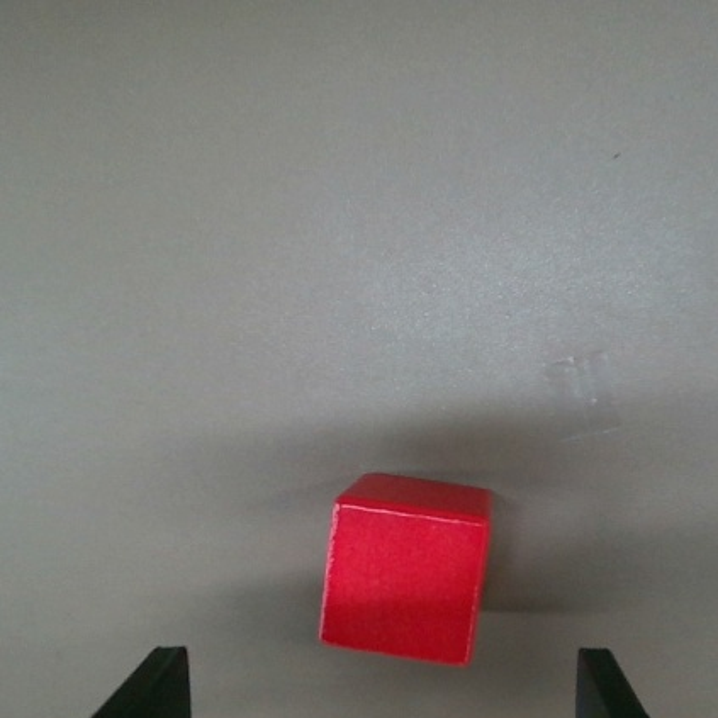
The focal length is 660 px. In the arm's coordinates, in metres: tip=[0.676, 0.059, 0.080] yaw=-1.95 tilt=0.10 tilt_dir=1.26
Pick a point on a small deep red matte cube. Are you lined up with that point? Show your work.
Small deep red matte cube: pixel (408, 550)
Going straight down, the gripper lands at: (406, 599)
Offset right in the picture ≈ 0.001 m
Offset up in the picture ≈ 0.016 m
Picture right, in the arm's axes = (cos(yaw), sin(yaw)) = (cos(-1.95), sin(-1.95)) = (-0.370, -0.929)
Picture up, in the arm's axes = (-sin(yaw), cos(yaw)) = (0.929, -0.370)
Move = offset right × picture right + offset up × picture up = 0.001 × (-0.370, -0.929) + 0.016 × (0.929, -0.370) = (0.014, -0.007) m
New position = tip + move = (0.676, 0.059) + (0.014, -0.007) = (0.690, 0.052) m
Length of the move = √(0.014² + (-0.007)²) = 0.016 m
Lined up (within 0.02 m)? 0.016 < 0.02, so yes
